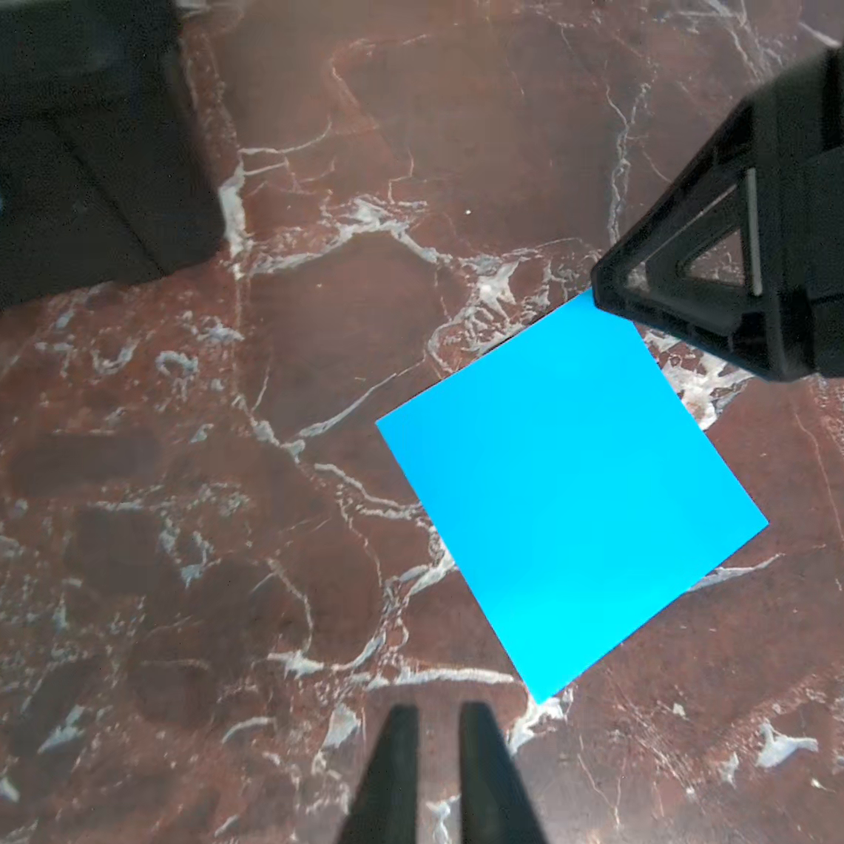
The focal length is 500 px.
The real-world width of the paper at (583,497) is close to 11.9 centimetres.
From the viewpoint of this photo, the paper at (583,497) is 20.5 centimetres away.
